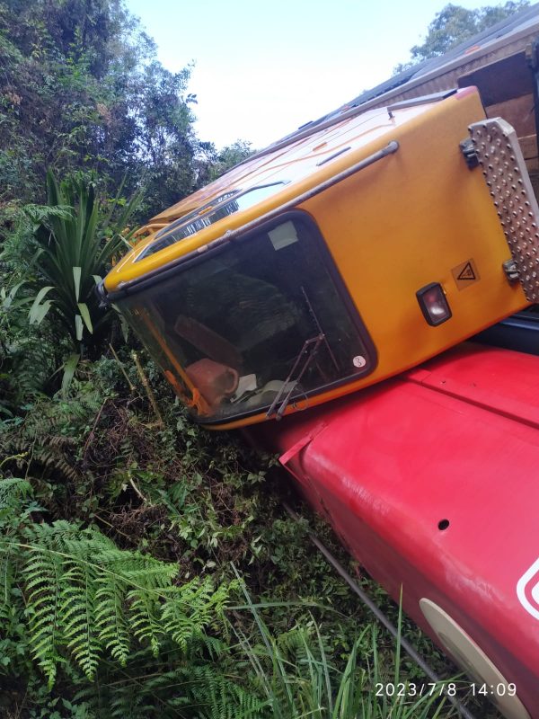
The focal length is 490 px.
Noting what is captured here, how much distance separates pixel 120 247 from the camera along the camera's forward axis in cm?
398

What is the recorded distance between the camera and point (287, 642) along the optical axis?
1.98 meters

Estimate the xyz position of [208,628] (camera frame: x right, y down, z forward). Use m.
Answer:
(-0.26, 1.14, 2.09)

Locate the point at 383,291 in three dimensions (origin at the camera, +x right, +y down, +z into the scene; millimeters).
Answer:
(471, -281, 2049)

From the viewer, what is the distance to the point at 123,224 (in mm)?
4203

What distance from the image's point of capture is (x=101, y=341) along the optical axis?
3.76m

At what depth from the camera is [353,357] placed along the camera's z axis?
83.4 inches

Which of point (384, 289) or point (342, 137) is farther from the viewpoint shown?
point (342, 137)

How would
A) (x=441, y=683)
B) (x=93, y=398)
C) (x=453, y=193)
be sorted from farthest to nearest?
(x=93, y=398)
(x=453, y=193)
(x=441, y=683)

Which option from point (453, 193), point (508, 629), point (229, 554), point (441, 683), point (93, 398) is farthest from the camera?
point (93, 398)

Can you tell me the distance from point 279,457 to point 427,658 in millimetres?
1056

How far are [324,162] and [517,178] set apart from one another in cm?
77

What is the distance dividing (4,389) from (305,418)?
2.02 m

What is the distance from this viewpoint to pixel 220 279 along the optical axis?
209 centimetres

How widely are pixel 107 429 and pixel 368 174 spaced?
6.38 ft

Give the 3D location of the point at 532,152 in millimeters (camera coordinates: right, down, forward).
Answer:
(1275, -1005, 2398)

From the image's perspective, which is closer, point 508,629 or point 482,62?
point 508,629

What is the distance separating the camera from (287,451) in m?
2.32

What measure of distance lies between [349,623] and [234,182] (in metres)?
2.88

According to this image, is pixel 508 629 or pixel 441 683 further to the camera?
pixel 441 683

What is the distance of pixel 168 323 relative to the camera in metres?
2.23

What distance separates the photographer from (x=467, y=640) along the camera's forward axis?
143 centimetres

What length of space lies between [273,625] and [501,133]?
2231 millimetres
